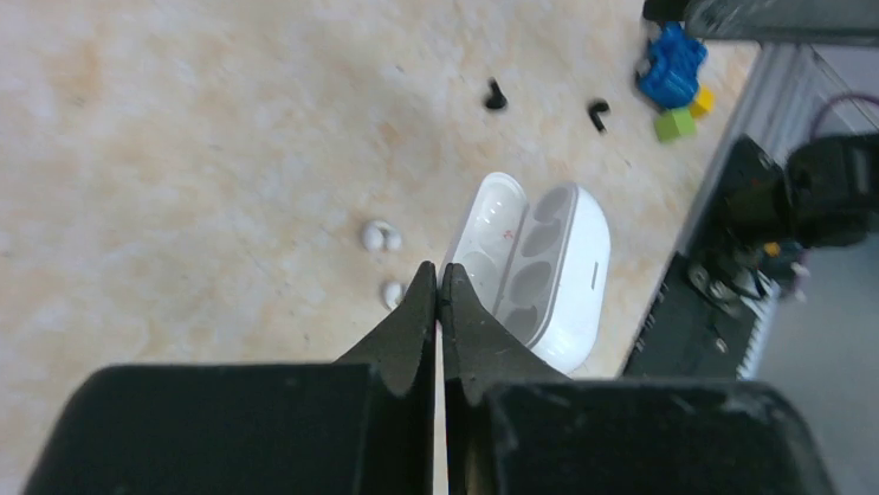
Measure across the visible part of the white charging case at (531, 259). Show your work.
True span ≈ 4.7 cm
Opposite edges: (460, 225), (602, 293)
Apparent span = √((602 - 460)² + (293 - 225)²) = 157 px
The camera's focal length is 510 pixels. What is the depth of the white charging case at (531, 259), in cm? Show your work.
Distance = focal length · true span / apparent span = 510 · 4.7 / 157 = 15.3 cm
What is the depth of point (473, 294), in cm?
11.7
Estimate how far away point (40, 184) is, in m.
0.304
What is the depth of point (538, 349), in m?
0.133
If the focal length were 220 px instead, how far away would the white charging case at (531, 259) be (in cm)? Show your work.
Distance = focal length · true span / apparent span = 220 · 4.7 / 157 = 6.6 cm
